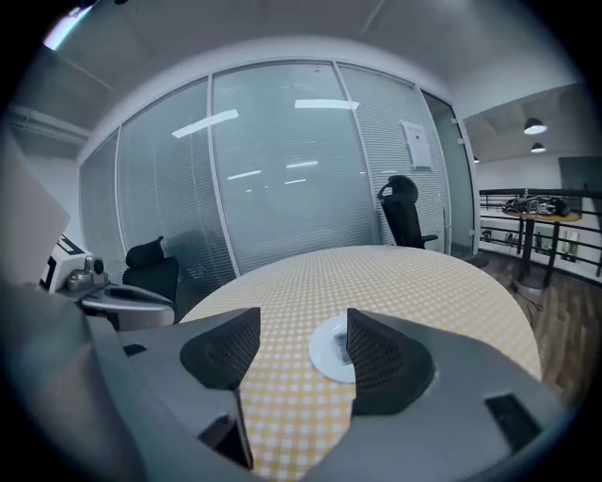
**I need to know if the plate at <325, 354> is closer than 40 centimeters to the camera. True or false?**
True

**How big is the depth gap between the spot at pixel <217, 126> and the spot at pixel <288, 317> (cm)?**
43.9

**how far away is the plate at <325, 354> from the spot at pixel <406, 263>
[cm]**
44.5

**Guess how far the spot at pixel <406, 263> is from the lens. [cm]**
45.2

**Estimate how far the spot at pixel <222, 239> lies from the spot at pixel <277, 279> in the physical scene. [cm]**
58.0

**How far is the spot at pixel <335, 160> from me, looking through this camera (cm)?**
90.9

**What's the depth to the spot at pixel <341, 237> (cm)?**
100.2

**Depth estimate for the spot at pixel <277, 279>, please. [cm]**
58.2

